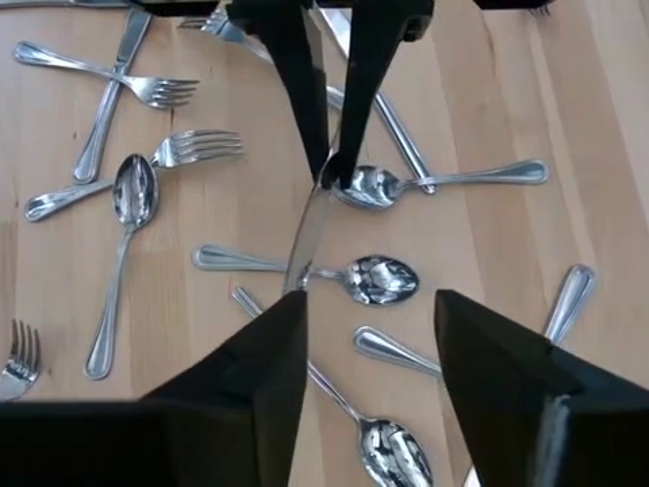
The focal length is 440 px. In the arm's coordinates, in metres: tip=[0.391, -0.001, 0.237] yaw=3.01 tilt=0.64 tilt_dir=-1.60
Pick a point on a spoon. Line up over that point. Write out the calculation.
Spoon: at (135, 187)
Spot straight below the gripper: (368, 348)
Offset right in the picture ~ -0.186 m
Offset up in the picture ~ 0.126 m
Picture right, in the arm's axes = (cos(yaw), sin(yaw)) = (cos(3.01), sin(3.01)) = (-0.991, 0.131)
Picture up, in the arm's axes = (-sin(yaw), cos(yaw)) = (-0.131, -0.991)
Move = offset right * picture right + offset up * picture up = -0.186 * (-0.991, 0.131) + 0.126 * (-0.131, -0.991) = (0.168, -0.149) m
Goal = tip + move = (0.391, -0.001) + (0.168, -0.149) = (0.559, -0.150) m
Distance to move = sqrt(0.168**2 + (-0.149)**2) = 0.225 m
Lined up already (within 0.02 m)? 0.225 >= 0.02, so no
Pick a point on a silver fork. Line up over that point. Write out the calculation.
Silver fork: at (192, 146)
Spot straight below the gripper: (368, 348)
Offset right in the picture ~ -0.143 m
Offset up in the picture ~ 0.162 m
Picture right, in the arm's axes = (cos(yaw), sin(yaw)) = (cos(3.01), sin(3.01)) = (-0.991, 0.131)
Picture up, in the arm's axes = (-sin(yaw), cos(yaw)) = (-0.131, -0.991)
Move = offset right * picture right + offset up * picture up = -0.143 * (-0.991, 0.131) + 0.162 * (-0.131, -0.991) = (0.120, -0.179) m
Goal = tip + move = (0.391, -0.001) + (0.120, -0.179) = (0.511, -0.180) m
Distance to move = sqrt(0.120**2 + (-0.179)**2) = 0.216 m
Lined up already (within 0.02 m)? 0.216 >= 0.02, so no
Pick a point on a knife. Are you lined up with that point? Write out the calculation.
Knife: at (87, 164)
Spot straight below the gripper: (368, 348)
Offset right in the picture ~ -0.238 m
Offset up in the picture ~ 0.151 m
Picture right, in the arm's axes = (cos(yaw), sin(yaw)) = (cos(3.01), sin(3.01)) = (-0.991, 0.131)
Picture up, in the arm's axes = (-sin(yaw), cos(yaw)) = (-0.131, -0.991)
Move = offset right * picture right + offset up * picture up = -0.238 * (-0.991, 0.131) + 0.151 * (-0.131, -0.991) = (0.216, -0.181) m
Goal = tip + move = (0.391, -0.001) + (0.216, -0.181) = (0.607, -0.182) m
Distance to move = sqrt(0.216**2 + (-0.181)**2) = 0.282 m
Lined up (within 0.02 m)? 0.282 >= 0.02, so no
